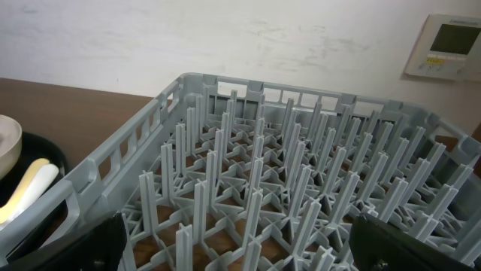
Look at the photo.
(1) Quick one: lateral offset from the jaws to the utensils located at (22, 191)?
Solution: Left by 0.267 m
(2) How far is the utensils located at (22, 191) from where the picture was taken?
Solution: 0.298 m
